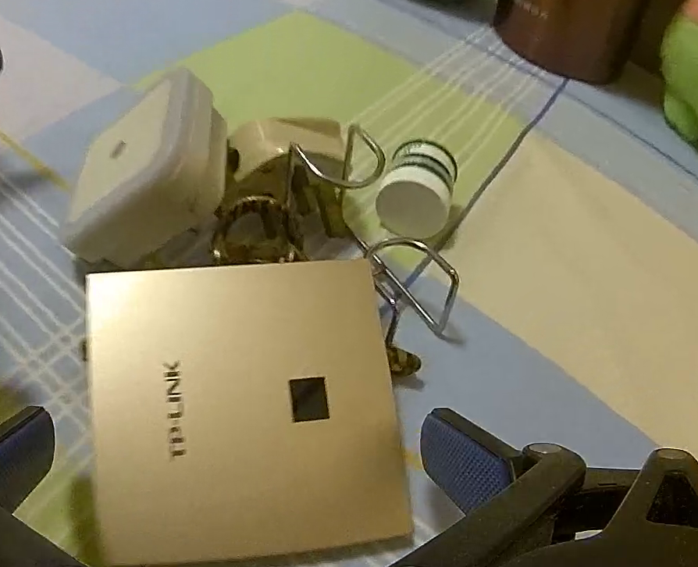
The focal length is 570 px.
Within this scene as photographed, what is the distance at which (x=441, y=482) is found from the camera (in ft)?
0.409

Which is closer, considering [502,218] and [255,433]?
[255,433]

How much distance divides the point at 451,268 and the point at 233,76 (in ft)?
0.518

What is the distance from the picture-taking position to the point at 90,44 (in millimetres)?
291

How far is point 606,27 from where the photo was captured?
35.3 cm

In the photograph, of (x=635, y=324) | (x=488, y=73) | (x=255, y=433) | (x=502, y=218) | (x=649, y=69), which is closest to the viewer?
(x=255, y=433)

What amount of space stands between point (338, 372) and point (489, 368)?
0.068 meters

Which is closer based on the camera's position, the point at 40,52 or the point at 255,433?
the point at 255,433

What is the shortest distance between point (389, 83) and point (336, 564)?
256 mm

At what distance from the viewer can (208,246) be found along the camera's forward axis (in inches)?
7.71

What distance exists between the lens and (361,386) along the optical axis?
164 mm

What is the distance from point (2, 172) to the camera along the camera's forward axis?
216 millimetres

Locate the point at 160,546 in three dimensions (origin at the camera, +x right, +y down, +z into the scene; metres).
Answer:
(-0.046, 0.068, 0.134)

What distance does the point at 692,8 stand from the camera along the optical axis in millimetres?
317

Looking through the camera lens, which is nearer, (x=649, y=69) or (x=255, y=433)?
(x=255, y=433)

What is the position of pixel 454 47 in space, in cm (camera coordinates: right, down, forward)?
(7.6, -15.7, 36.9)

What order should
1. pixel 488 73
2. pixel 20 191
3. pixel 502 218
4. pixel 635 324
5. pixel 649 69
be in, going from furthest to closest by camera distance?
pixel 649 69
pixel 488 73
pixel 502 218
pixel 635 324
pixel 20 191

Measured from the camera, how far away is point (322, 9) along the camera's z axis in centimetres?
36.8

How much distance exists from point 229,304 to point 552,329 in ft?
0.430

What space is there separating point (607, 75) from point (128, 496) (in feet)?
1.324

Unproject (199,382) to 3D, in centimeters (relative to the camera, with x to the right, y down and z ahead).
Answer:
(-4.0, 2.7, 15.3)

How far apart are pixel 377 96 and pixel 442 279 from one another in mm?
128

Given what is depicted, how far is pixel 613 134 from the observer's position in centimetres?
34.0
